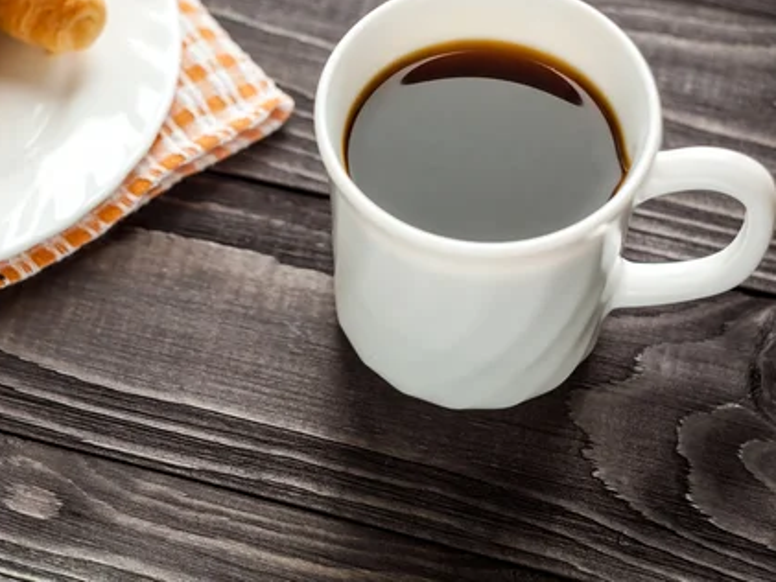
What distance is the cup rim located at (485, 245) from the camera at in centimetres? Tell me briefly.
Depth: 45.2 cm.

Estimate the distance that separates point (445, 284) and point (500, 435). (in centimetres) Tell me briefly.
About 7.2 cm.

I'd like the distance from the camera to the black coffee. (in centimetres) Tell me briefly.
Estimated at 49.5 cm.

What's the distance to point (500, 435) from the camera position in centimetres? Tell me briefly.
52.3 cm.

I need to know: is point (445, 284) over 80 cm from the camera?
No

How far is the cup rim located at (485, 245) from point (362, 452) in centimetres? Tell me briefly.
Looks like 9.4 cm.

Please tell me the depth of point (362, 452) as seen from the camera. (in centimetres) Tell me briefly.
The camera is 52.3 cm from point (362, 452).

